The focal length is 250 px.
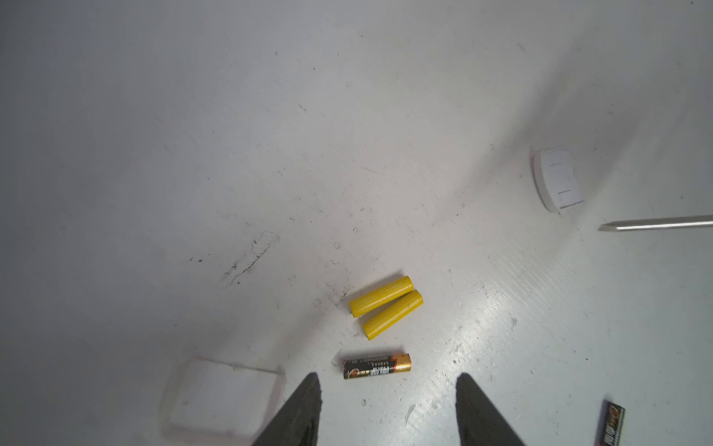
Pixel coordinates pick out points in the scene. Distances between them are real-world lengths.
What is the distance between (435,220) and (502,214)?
5.7 centimetres

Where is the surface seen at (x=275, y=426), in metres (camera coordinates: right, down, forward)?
(-0.029, 0.046, 0.067)

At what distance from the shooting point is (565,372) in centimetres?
19.7

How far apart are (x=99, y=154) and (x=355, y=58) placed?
17.0 cm

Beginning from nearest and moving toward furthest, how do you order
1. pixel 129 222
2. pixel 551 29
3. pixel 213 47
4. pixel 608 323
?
1. pixel 129 222
2. pixel 213 47
3. pixel 608 323
4. pixel 551 29

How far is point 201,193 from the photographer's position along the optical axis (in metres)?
0.154

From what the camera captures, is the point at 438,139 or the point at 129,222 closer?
the point at 129,222

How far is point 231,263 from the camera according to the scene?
153 mm

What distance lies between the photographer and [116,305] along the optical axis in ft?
0.456

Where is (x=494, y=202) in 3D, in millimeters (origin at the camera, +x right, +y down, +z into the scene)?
(87, -31, 199)

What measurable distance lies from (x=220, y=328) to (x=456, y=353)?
154 millimetres

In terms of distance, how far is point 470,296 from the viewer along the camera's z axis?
185 mm

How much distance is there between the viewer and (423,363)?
0.173 metres

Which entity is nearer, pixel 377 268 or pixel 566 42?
pixel 377 268

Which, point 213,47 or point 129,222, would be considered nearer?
point 129,222

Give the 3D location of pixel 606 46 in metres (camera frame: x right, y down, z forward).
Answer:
(0.215, -0.182, 0.246)

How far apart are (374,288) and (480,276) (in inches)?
3.17

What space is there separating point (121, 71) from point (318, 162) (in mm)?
125

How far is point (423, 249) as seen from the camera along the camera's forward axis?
0.596 ft

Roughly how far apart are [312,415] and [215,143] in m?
0.160

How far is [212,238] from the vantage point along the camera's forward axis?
153 mm

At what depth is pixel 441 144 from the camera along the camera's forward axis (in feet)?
0.637

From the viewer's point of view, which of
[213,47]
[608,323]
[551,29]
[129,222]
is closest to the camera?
[129,222]
